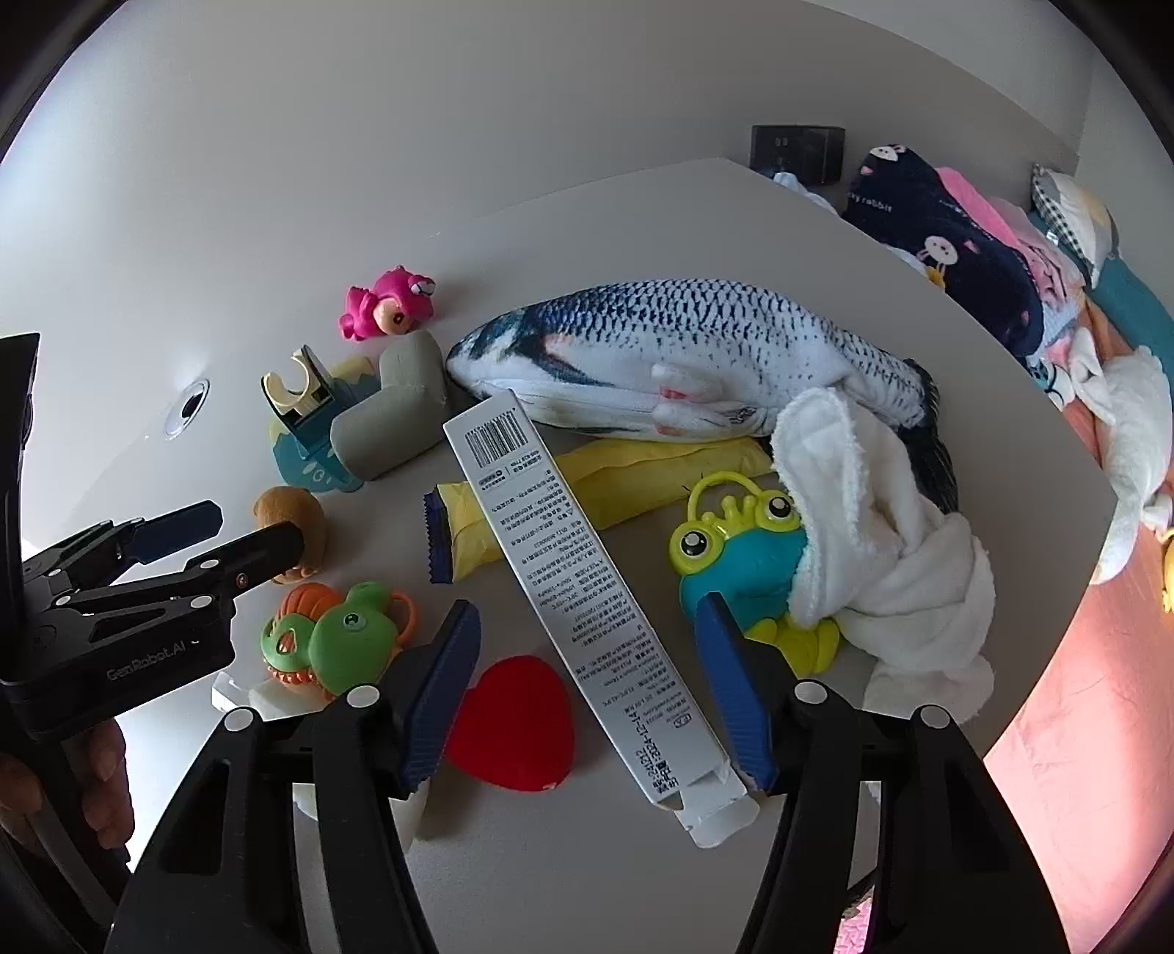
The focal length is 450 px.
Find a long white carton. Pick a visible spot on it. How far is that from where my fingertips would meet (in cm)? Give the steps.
Where the fingertips would meet: at (590, 618), depth ≈ 12.9 cm
Long white carton: at (601, 634), depth ≈ 12.5 cm
Ahead = object depth - fingertip depth = 12.5 - 12.9 = -0.4 cm
Right of the fingertips ≈ 0.3 cm
Down from the fingertips ≈ 0.4 cm
Total distance = √(ahead² + right² + down²) = √((-0.4)² + 0.3² + 0.4²) = 0.6 cm
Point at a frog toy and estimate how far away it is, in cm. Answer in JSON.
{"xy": [323, 637], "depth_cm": 14.0}
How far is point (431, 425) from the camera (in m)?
0.198
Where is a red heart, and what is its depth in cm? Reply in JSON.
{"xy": [511, 737], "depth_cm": 12.7}
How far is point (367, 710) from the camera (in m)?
0.068
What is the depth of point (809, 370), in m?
0.158
